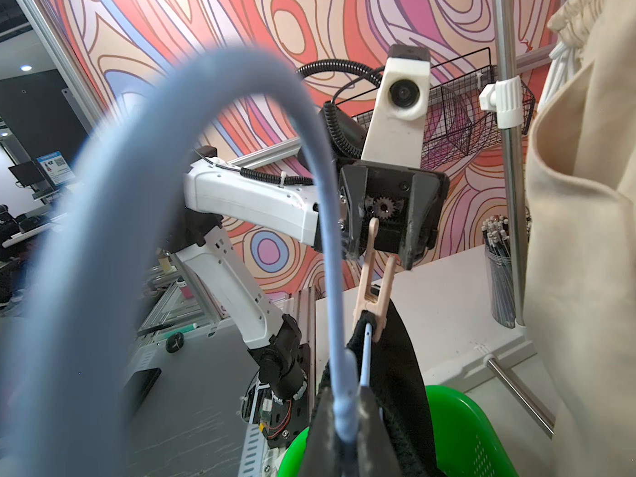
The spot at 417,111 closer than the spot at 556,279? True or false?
False.
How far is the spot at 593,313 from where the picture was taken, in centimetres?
Around 12.7 centimeters.
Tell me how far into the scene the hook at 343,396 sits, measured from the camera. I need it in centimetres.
Around 7.9 centimeters.
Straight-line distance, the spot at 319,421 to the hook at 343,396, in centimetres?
Around 0.9 centimeters.
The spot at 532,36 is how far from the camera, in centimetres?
Around 63.2 centimeters.
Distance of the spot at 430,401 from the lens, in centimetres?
Around 40.0 centimeters.
